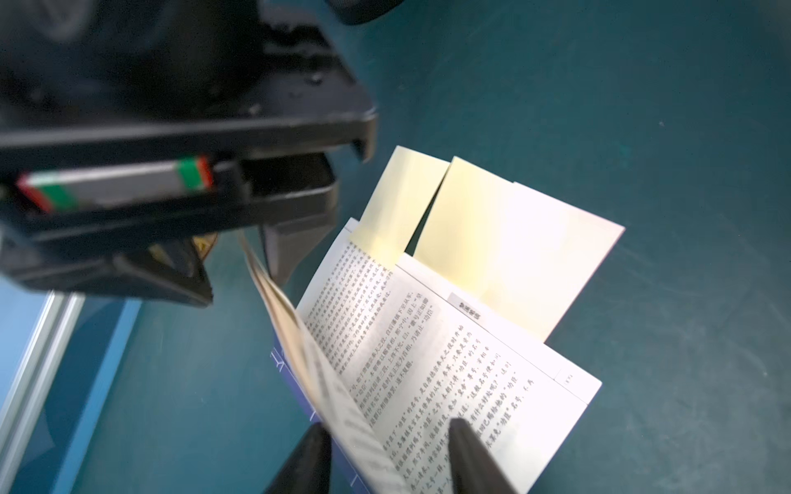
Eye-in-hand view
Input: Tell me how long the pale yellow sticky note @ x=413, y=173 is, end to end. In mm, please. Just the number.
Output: 80
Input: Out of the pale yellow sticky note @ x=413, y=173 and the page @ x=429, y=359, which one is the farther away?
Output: pale yellow sticky note
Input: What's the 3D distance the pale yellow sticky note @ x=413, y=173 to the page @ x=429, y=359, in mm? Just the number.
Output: 120
